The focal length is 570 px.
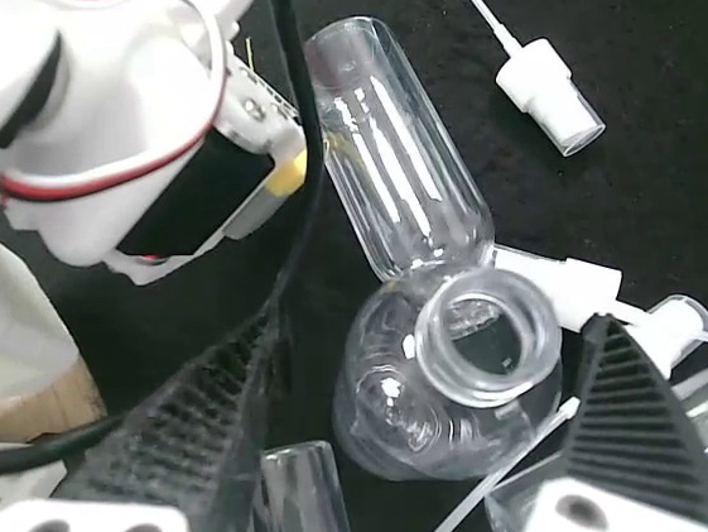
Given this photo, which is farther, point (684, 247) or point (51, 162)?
point (684, 247)

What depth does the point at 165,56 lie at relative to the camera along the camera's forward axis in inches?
3.95

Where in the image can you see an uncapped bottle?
(420,421)

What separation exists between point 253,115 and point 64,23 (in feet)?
0.116

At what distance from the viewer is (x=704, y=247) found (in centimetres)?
22.3

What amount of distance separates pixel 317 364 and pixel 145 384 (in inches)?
2.31

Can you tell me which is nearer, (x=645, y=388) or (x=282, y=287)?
(x=645, y=388)

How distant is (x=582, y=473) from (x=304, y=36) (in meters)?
0.226

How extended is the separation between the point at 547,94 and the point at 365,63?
7.6 cm

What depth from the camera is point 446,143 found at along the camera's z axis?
0.642 ft

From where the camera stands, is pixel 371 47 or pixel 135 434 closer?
pixel 135 434

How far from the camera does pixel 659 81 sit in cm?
26.2

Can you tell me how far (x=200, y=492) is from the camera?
0.084 m

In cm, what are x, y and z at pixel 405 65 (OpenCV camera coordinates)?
(1.9, -7.4, 20.8)

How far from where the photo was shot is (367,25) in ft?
0.684

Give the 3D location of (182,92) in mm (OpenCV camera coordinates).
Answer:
(-30, -30, 99)

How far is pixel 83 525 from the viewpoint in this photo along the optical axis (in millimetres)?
73

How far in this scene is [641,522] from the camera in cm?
7.3
